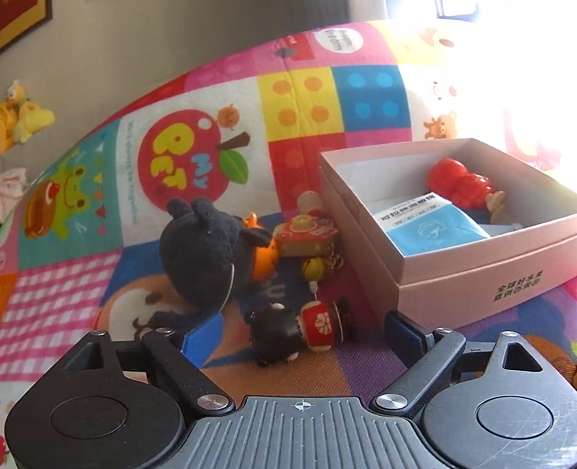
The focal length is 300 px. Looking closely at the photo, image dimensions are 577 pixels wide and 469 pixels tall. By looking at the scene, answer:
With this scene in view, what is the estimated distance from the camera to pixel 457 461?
0.121ft

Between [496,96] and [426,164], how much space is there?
0.844 ft

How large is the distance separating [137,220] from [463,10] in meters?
2.938

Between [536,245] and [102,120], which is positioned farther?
[102,120]

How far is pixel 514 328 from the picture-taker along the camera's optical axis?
157mm

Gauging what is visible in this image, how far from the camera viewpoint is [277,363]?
17.5 cm

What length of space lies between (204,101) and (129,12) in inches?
39.42

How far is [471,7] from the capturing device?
5.421ft

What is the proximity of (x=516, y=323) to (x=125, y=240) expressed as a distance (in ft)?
1.321

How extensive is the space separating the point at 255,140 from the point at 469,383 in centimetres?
34.5

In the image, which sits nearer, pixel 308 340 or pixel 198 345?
pixel 198 345

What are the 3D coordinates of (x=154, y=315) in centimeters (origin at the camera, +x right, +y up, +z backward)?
(-10.3, -6.2, -21.0)

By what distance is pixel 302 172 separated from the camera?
1.206 feet

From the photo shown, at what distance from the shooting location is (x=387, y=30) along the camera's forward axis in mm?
384

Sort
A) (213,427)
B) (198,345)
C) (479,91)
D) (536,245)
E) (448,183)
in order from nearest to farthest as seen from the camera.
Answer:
(213,427) < (198,345) < (536,245) < (448,183) < (479,91)

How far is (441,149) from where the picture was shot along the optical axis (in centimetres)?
30.7

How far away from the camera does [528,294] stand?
0.167 meters

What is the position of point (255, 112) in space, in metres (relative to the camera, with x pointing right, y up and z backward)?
(-0.042, 0.150, -0.353)

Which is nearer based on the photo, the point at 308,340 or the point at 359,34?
the point at 308,340

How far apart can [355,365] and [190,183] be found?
0.280 metres

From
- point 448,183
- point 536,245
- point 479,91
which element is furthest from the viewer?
point 479,91

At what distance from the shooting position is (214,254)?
0.645 feet

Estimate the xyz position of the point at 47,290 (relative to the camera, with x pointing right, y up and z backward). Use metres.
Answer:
(-0.300, -0.067, -0.283)
